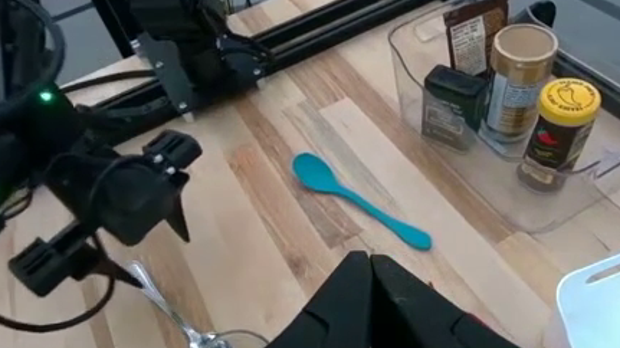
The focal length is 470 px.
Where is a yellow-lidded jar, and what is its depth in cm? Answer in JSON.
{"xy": [571, 97], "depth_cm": 40.0}
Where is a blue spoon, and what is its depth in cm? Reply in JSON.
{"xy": [315, 176], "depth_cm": 51.8}
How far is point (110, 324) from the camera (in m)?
0.448
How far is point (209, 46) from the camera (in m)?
0.582
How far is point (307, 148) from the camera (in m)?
0.557
